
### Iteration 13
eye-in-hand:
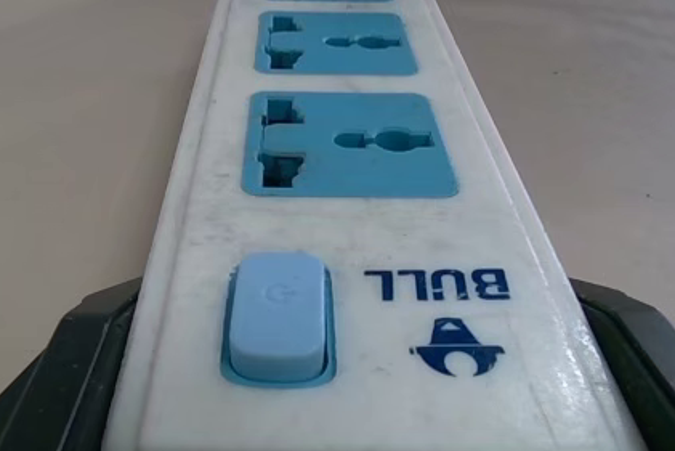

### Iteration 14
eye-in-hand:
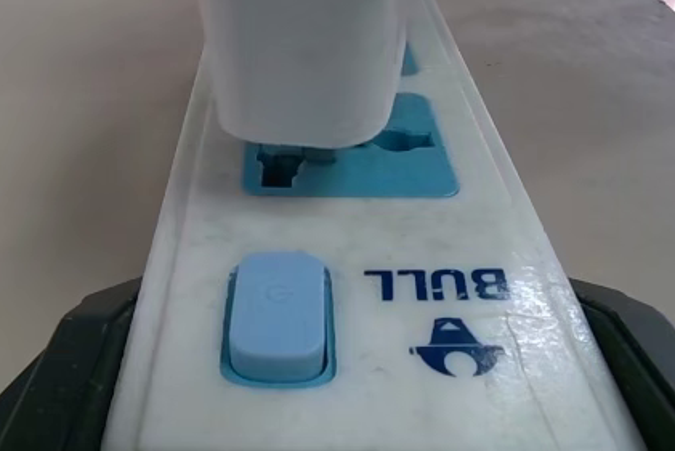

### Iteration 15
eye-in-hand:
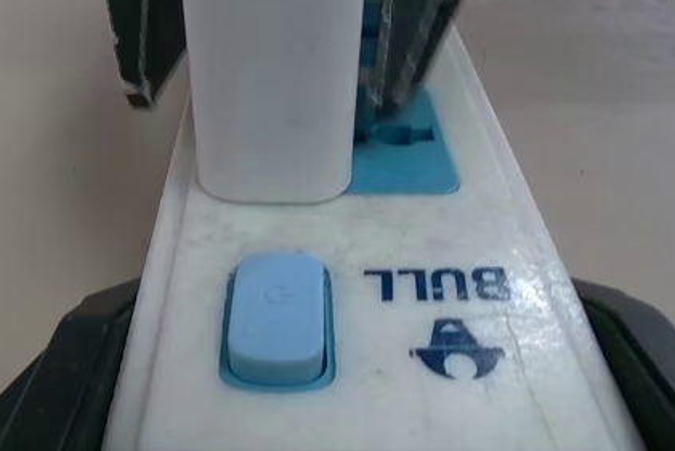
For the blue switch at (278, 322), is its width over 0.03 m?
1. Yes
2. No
2

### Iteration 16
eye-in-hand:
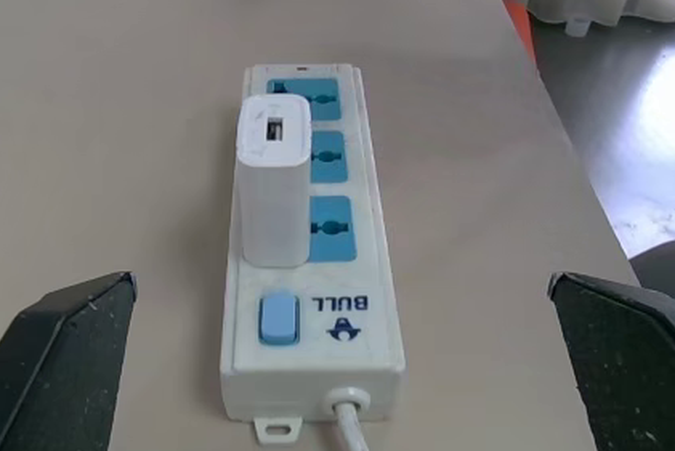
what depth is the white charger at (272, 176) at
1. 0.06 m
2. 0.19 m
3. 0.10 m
2
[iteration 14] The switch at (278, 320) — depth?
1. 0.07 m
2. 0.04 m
1
